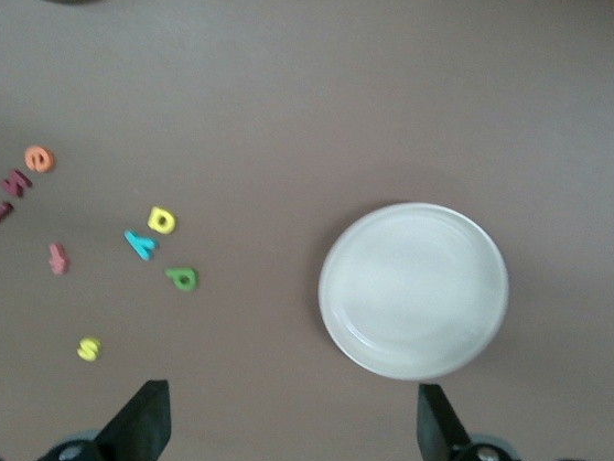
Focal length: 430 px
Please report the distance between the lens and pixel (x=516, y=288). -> approximately 0.463 metres
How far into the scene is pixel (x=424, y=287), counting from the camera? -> approximately 0.466 metres
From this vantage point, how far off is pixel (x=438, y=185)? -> approximately 0.447 metres
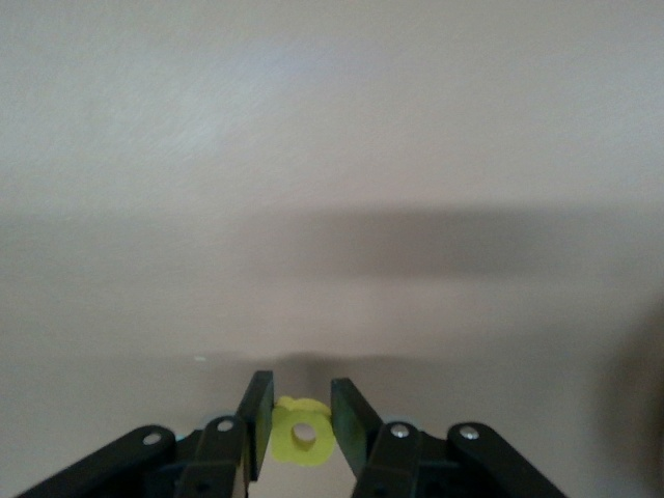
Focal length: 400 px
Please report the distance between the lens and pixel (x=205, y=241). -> approximately 0.178 metres
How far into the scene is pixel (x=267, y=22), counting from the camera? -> approximately 0.160 metres
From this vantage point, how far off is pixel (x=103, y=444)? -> approximately 0.199 metres
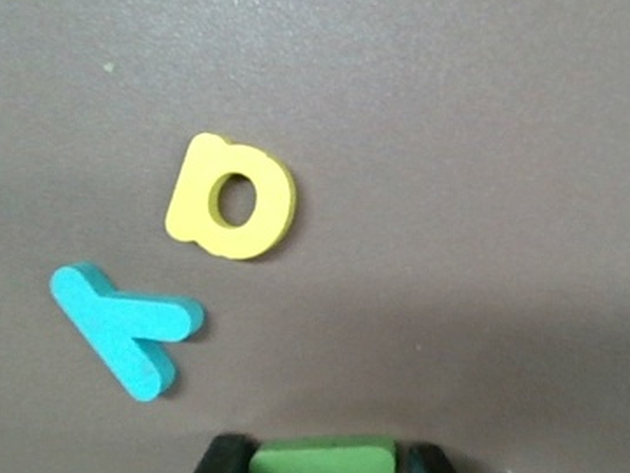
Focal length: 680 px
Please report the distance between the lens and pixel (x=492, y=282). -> approximately 0.147 metres
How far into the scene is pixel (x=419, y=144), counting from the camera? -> approximately 0.147 metres
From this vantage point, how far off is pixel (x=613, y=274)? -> approximately 0.142 metres
